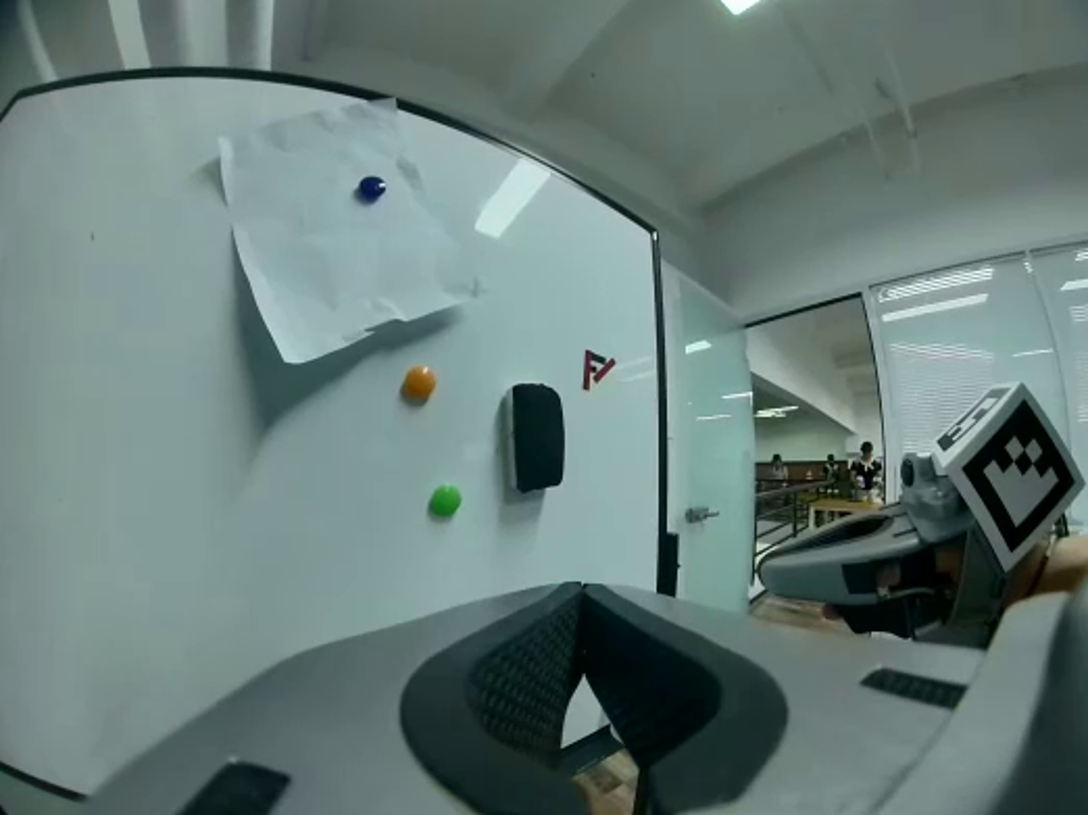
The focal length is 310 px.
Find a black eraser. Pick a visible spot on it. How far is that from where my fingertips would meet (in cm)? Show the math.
Where the fingertips would meet: at (604, 576), depth ≈ 11.0 cm
Black eraser: at (534, 417), depth ≈ 33.5 cm
Forward = object depth - fingertip depth = 33.5 - 11.0 = 22.5 cm
Right of the fingertips ≈ -6.0 cm
Down from the fingertips ≈ -6.8 cm
Distance = √(forward² + right² + down²) = √(22.5² + (-6.0)² + (-6.8)²) = 24.3 cm
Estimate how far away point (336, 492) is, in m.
0.238
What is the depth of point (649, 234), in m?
0.545
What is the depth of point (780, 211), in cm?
184.9
